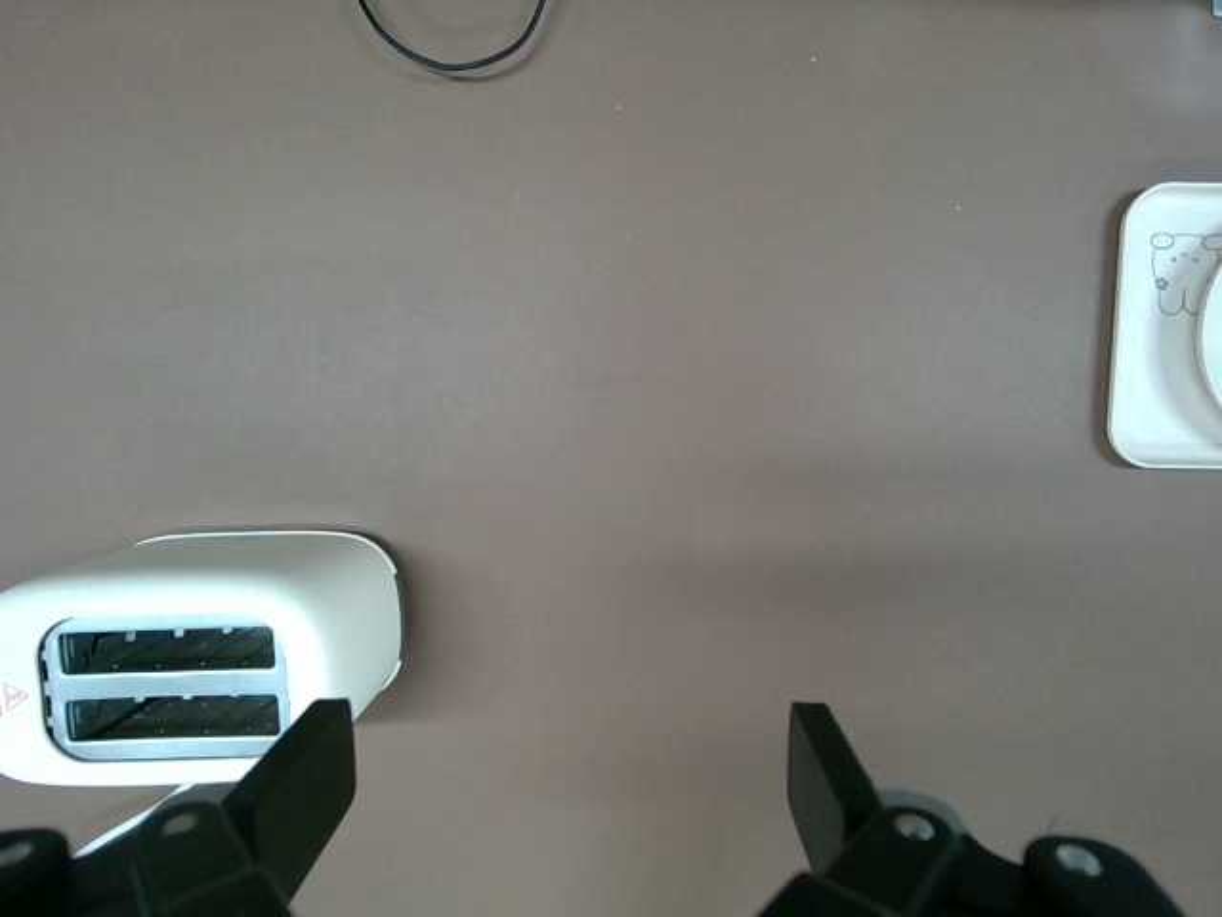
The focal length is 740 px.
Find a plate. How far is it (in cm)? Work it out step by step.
Pixel: (1165, 411)
Edge pixels: (1164, 184), (1164, 467)
Span in pixels = 467 - 184 = 283 px
Real span ~ 22.1 cm
Distance = focal length * real span / span in pixels = 740 * 22.1 / 283 = 57.8 cm
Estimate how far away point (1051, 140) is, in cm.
57.4
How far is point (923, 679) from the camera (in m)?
0.60
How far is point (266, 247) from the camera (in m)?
0.57
